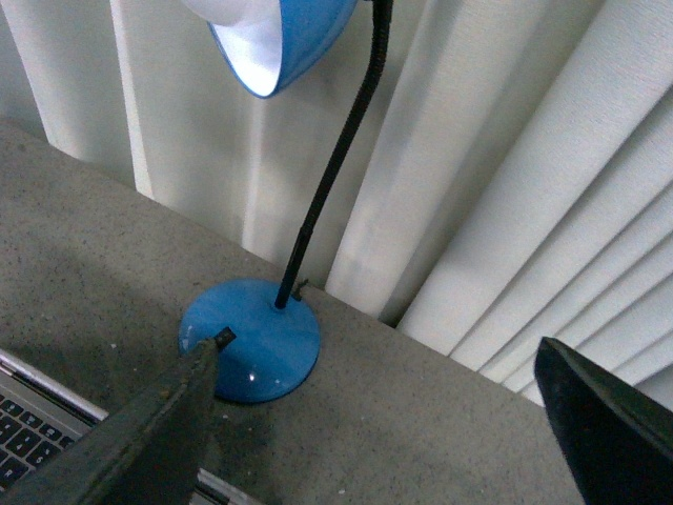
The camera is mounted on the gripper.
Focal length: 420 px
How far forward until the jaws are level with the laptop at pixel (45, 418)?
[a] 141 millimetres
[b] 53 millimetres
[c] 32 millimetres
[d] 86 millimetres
a
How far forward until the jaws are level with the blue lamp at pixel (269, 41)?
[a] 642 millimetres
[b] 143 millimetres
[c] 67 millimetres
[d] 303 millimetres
b
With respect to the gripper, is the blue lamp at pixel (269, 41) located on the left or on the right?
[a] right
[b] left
b
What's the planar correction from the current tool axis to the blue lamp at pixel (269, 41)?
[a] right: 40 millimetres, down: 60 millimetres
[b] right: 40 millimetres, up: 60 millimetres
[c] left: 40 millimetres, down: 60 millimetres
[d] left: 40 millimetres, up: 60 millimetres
d
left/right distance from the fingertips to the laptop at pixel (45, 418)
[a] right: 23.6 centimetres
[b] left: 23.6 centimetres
b
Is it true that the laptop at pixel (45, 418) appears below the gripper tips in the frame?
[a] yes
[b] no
a
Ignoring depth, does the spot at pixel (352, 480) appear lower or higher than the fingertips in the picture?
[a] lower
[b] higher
a
